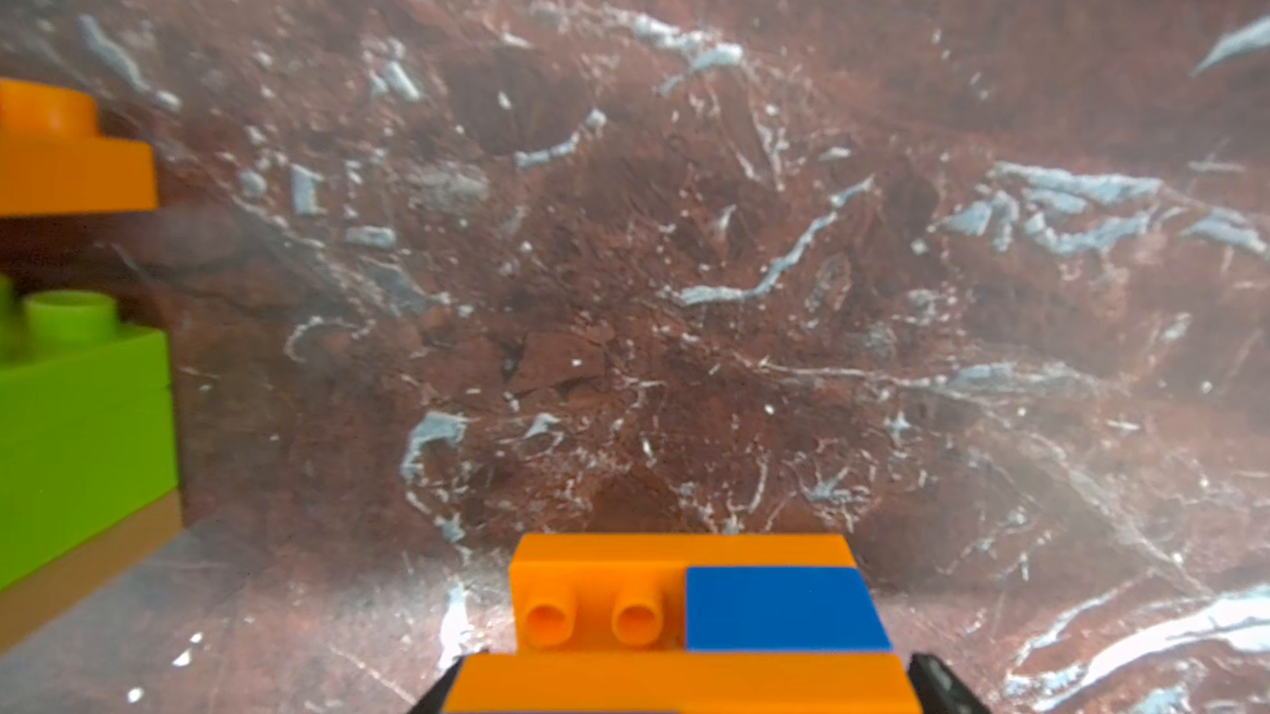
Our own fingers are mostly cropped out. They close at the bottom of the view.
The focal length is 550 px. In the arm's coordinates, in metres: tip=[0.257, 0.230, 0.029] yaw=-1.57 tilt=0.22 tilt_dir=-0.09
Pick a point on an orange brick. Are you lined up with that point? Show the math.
Orange brick: pixel (597, 587)
Going straight down, the gripper lands at: (697, 683)
Error right in the picture ≈ -0.018 m
Error up in the picture ≈ 0.013 m
Picture right, in the arm's axes = (cos(yaw), sin(yaw)) = (cos(-1.57), sin(-1.57)) = (0.001, -1.000)
Picture up, in the arm's axes = (-sin(yaw), cos(yaw)) = (1.000, 0.001)
Move = error right × picture right + error up × picture up = -0.018 × (0.001, -1.000) + 0.013 × (1.000, 0.001) = (0.013, 0.018) m
Target = tip + move = (0.257, 0.230) + (0.013, 0.018) = (0.270, 0.248) m
Distance to move = √(0.013² + 0.018²) = 0.022 m
Lined up (within 0.02 m)? 0.022 ≥ 0.02, so no
